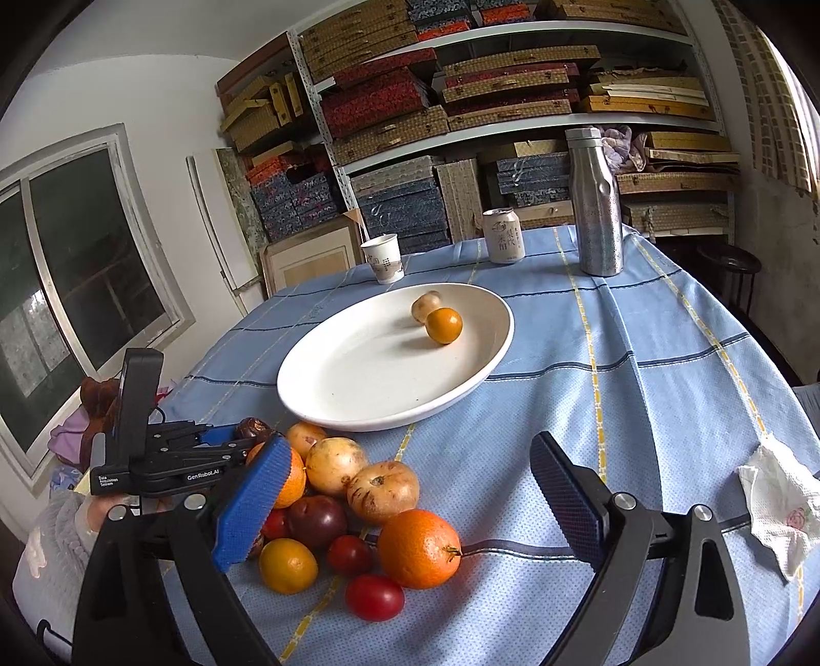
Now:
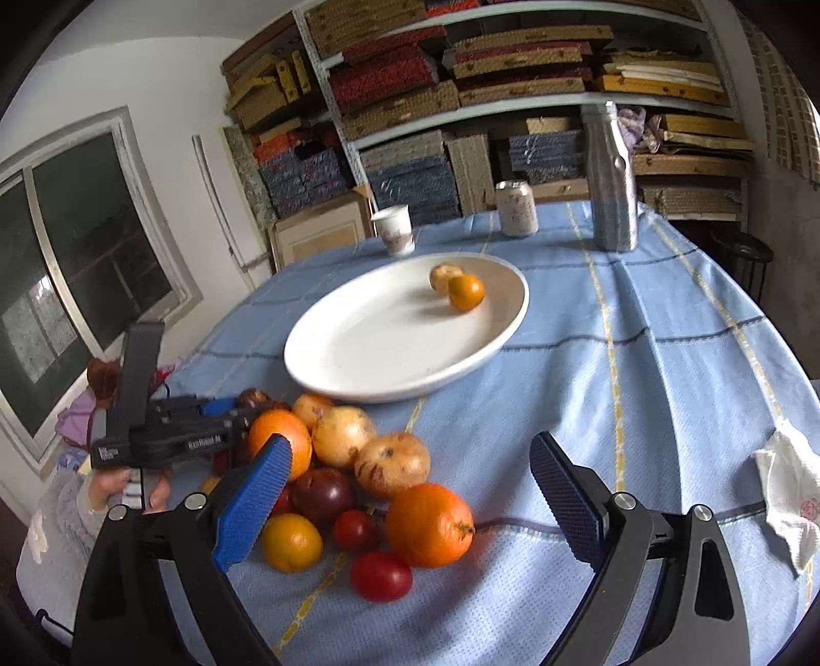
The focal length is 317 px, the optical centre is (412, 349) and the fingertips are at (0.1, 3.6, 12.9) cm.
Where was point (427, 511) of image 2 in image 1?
[417, 535]
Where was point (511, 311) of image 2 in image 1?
[497, 339]
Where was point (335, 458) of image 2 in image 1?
[329, 486]
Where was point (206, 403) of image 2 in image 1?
[203, 431]
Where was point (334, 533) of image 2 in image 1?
[328, 557]
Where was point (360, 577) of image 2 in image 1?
[354, 598]
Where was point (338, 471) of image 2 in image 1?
[331, 498]
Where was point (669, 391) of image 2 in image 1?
[652, 414]
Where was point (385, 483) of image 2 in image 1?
[377, 510]
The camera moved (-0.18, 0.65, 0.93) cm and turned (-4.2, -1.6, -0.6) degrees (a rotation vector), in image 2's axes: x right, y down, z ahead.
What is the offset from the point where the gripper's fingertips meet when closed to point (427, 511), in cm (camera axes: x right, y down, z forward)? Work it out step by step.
Same point in image 1: (417, 535)
Lens distortion: too large to triangulate
Depth: about 13.3 cm
Right of the camera: about 0.7 cm
Down from the camera: about 7.5 cm
Offset = (right, down, depth) - fingertips = (0.7, 7.5, 13.3) - (0.1, 3.6, 12.9) = (0.6, 3.9, 0.4) cm
Between the fingers? no
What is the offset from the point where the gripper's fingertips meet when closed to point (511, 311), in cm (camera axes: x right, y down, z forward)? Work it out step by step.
Same point in image 1: (497, 339)
Lens distortion: small
Corrected for the turn = (497, 339) rotated by (4.2, 1.6, 0.6) degrees = (507, 316)
Disparity in y = 316 - 311 = 5 px, too small to triangulate
Depth: about 27.6 cm
Right of the camera: about 9.0 cm
Down from the camera: about -3.5 cm
Offset = (right, down, depth) - fingertips = (9.0, -3.5, 27.6) - (0.1, 3.6, 12.9) = (8.9, -7.1, 14.7) cm
Between the fingers? no
